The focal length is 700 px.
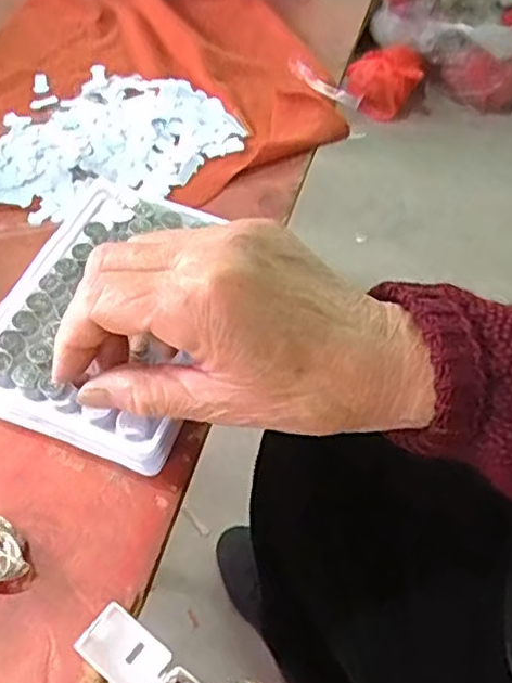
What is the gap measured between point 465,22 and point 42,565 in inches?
51.39

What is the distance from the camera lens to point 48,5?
0.493 metres

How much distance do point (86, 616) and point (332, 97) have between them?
1.111 feet

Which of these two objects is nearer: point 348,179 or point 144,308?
point 144,308

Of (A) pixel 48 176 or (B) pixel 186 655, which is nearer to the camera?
(A) pixel 48 176

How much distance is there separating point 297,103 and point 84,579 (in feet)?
1.026

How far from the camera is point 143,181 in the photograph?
0.394 metres

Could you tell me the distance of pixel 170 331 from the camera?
238mm

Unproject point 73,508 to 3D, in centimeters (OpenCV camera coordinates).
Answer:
(-7.6, 7.0, 28.3)

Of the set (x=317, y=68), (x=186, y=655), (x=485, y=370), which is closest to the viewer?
(x=485, y=370)

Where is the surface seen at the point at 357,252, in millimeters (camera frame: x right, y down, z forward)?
(164, -145, 1154)

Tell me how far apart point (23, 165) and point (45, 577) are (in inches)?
9.28

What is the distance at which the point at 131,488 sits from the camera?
0.290m

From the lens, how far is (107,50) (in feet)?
1.528

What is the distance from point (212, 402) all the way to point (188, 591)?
61.0 cm

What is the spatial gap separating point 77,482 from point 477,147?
117.8 cm

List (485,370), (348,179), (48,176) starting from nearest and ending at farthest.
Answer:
(485,370), (48,176), (348,179)

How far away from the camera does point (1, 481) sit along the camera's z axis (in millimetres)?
287

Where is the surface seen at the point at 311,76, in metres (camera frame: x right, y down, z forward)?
(0.035, -0.170, 0.456)

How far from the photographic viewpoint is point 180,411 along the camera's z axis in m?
0.261

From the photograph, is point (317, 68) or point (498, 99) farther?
point (498, 99)

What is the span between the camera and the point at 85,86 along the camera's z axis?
1.452ft

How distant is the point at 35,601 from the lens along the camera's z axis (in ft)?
0.851
